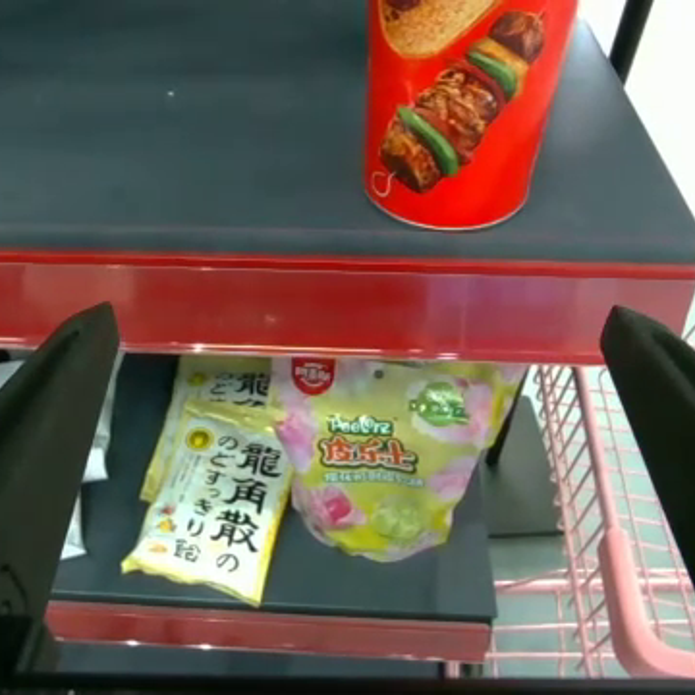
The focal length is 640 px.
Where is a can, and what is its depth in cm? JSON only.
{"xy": [468, 55], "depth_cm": 18.5}
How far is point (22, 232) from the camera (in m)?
0.241
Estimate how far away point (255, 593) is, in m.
0.552
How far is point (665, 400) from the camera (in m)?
0.102
